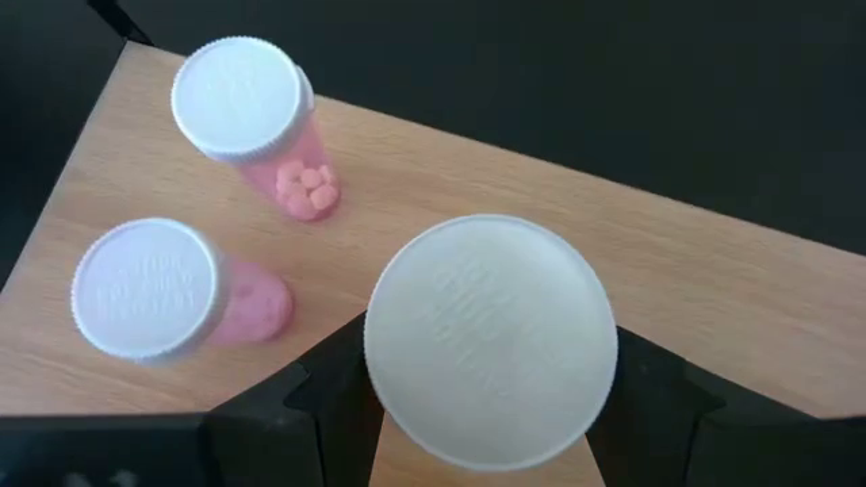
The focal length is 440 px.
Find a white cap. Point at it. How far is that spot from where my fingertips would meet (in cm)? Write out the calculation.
Where the fingertips would meet: at (477, 324), depth ≈ 11.0 cm
White cap: at (241, 92), depth ≈ 9.0 cm
Ahead = object depth − fingertip depth = 9.0 − 11.0 = -2.0 cm
Right of the fingertips ≈ -5.0 cm
Down from the fingertips ≈ -5.1 cm
Total distance = √(ahead² + right² + down²) = √((-2.0)² + (-5.0)² + (-5.1)²) = 7.4 cm
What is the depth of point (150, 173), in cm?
15.0
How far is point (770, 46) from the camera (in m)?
0.216
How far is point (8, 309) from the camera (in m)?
0.139
